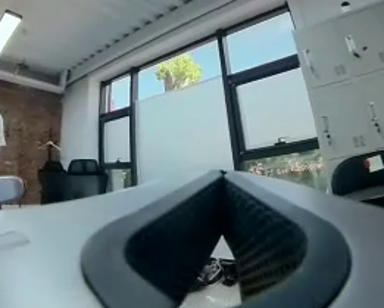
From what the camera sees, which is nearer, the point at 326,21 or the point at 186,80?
the point at 326,21

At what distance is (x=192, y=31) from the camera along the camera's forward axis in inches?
93.46

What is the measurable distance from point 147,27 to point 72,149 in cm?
260.7

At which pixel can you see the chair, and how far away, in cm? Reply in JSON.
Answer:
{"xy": [382, 184], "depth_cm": 99.9}

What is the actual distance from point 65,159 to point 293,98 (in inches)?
160.42

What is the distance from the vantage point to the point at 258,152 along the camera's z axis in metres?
2.238

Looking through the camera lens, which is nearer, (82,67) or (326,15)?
(326,15)

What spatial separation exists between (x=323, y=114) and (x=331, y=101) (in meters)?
0.097

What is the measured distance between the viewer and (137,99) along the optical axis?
11.072ft

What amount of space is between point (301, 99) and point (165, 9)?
193.6 centimetres

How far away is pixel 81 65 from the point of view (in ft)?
12.254

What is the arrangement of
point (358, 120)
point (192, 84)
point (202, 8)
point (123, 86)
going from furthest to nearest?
point (123, 86), point (192, 84), point (202, 8), point (358, 120)

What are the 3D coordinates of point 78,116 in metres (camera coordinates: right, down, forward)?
(-2.037, -0.540, 3.881)

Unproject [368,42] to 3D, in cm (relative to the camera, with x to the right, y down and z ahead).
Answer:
(105.9, -58.0, 95.2)

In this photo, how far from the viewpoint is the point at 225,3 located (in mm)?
1979

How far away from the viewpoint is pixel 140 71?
3352 millimetres

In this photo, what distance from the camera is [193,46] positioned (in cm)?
266.1

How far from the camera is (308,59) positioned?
119.3 centimetres
